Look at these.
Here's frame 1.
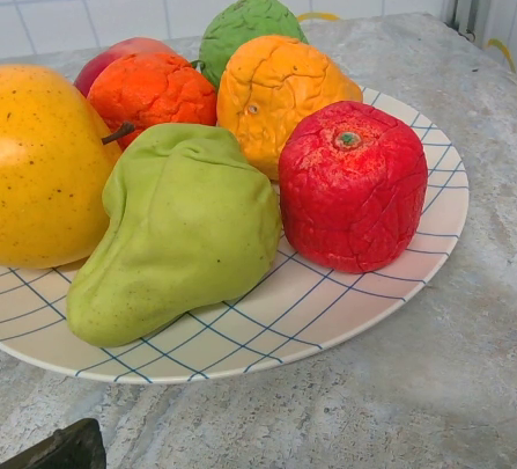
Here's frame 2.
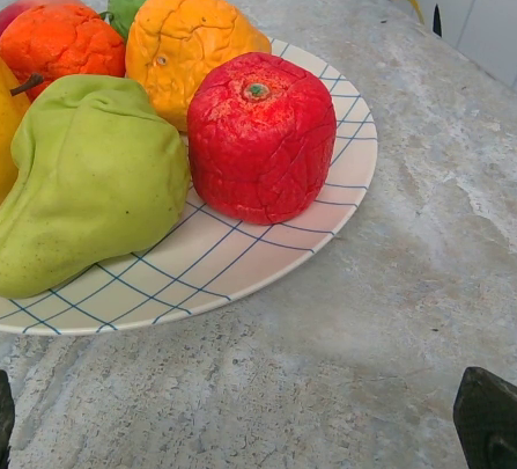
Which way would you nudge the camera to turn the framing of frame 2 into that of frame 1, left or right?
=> Left.
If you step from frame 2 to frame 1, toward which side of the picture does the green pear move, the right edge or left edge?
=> Right edge.
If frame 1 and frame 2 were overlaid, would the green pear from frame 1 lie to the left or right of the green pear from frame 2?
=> Right.
